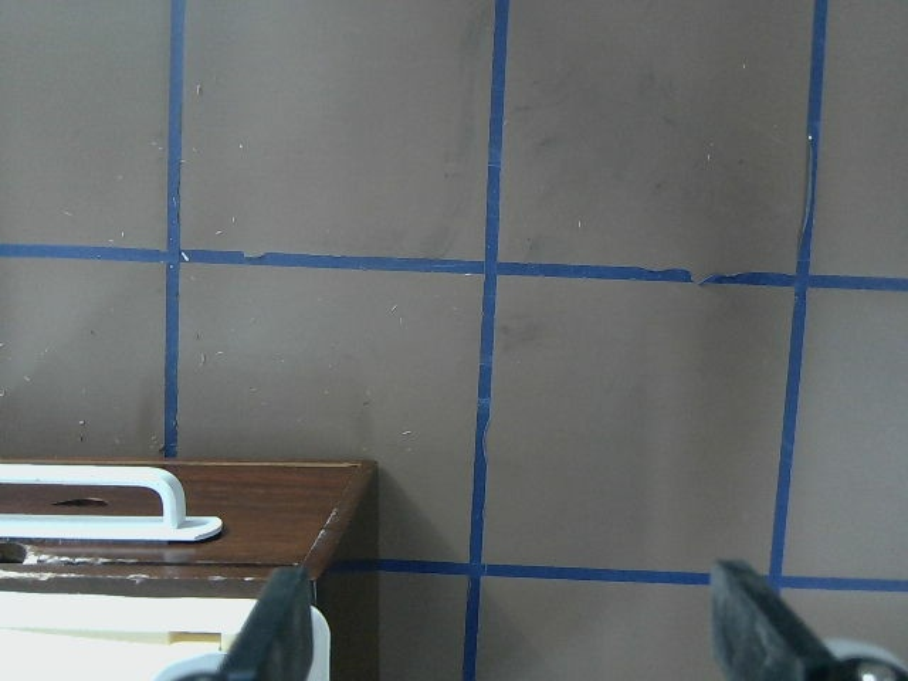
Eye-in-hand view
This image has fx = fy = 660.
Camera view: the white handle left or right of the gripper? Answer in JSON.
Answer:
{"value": "left"}
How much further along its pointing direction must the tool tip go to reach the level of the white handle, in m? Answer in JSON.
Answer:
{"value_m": 0.220}
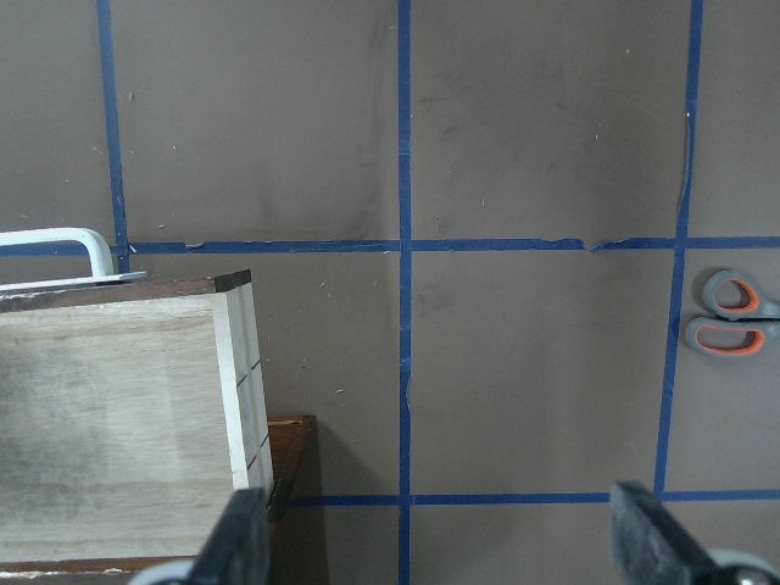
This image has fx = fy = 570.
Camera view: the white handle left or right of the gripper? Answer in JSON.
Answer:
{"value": "left"}
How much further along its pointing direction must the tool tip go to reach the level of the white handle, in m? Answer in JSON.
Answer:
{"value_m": 0.180}
